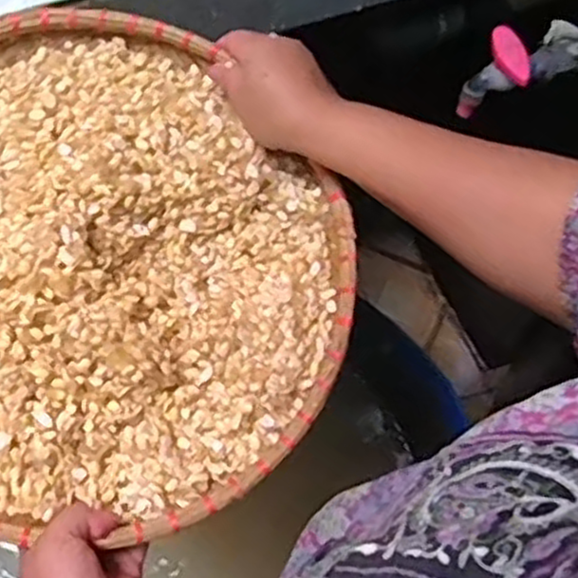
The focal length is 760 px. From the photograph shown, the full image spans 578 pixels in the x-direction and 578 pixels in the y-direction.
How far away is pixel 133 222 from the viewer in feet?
1.694

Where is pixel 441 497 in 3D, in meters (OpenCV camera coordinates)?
(0.056, 0.077, 0.292)

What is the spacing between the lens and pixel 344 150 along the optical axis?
485 millimetres

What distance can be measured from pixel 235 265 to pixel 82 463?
176mm

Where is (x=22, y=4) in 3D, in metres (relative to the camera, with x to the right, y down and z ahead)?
(-0.202, -0.217, 0.554)

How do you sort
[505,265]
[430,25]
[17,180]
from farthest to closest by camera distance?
[430,25] > [17,180] > [505,265]

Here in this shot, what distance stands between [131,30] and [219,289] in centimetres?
19.9

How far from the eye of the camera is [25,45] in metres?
0.537

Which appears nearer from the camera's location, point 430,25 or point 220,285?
point 220,285

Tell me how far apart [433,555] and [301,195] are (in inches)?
13.38

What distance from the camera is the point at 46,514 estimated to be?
0.473m

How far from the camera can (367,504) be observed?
468 mm

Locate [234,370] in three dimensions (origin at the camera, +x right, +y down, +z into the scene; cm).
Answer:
(-3.6, 5.3, 50.2)

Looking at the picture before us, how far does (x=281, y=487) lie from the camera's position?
1081mm

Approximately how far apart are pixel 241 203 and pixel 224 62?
10.2 cm

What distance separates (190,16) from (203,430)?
0.344m

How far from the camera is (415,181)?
1.509 ft

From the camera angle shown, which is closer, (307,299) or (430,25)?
(307,299)

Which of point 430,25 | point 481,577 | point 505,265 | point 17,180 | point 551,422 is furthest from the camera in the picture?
point 430,25

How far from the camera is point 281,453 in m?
0.486

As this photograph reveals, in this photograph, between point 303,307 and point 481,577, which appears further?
point 303,307

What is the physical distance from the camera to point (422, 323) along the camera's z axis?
1414 millimetres

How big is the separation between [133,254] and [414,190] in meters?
0.202
